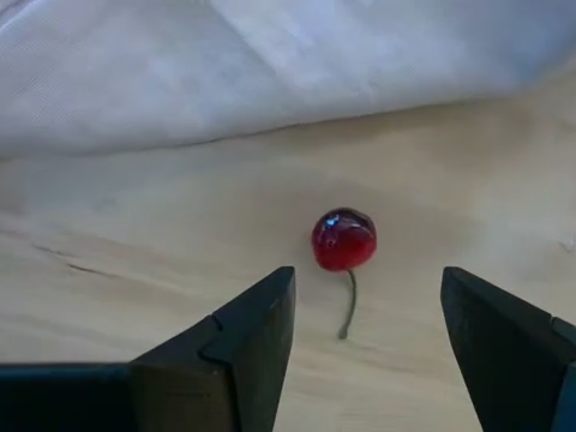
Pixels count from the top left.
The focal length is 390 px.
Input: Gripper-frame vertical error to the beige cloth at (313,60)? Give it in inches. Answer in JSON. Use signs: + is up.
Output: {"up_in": 2.4}
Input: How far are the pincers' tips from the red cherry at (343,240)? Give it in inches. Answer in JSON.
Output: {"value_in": 1.1}
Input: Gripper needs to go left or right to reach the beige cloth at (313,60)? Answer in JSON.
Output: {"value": "left"}
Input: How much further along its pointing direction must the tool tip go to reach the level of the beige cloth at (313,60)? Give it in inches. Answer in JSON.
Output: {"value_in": 1.5}
